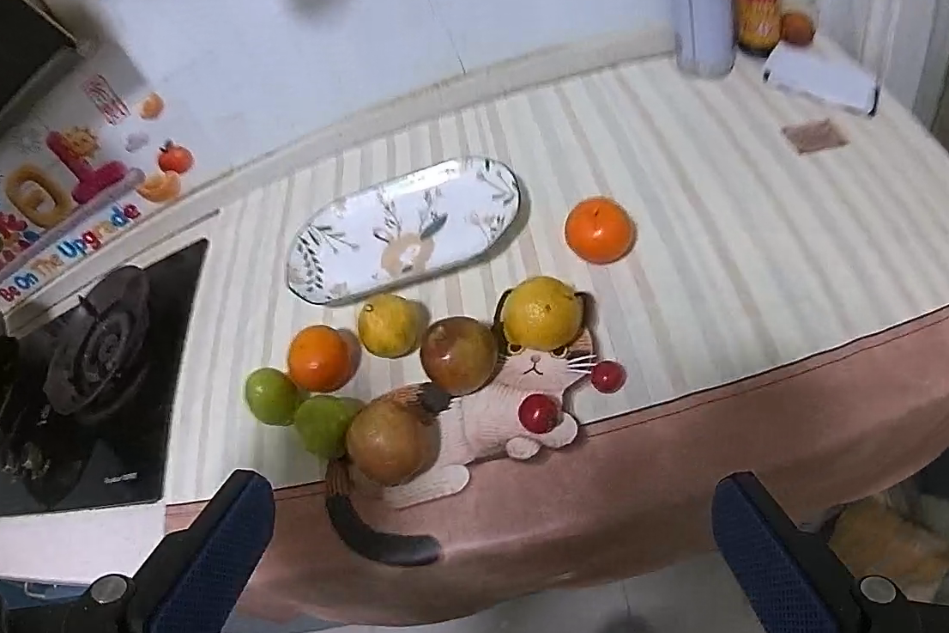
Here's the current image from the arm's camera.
Prompt: At a 130 millimeters opening, is the brownish fruit at (459, 354) too wide for the gripper fingers? Yes or no?
Response: no

Prompt: Which direction, right or left, would a robot push the brownish fruit at (459, 354) to get it to the green fruit at (273, 397)?
Response: left

Prompt: what move in the camera's directions, left/right, up/down and forward/back, gets the green fruit at (273, 397) to where the yellow fruit at (540, 315) is? Use millimetres.
Response: 245 millimeters to the right, 76 millimeters up, 43 millimeters back

Prompt: In terms of width, is the yellow fruit at (540, 315) larger than 120 millimeters? Yes or no?
Response: no

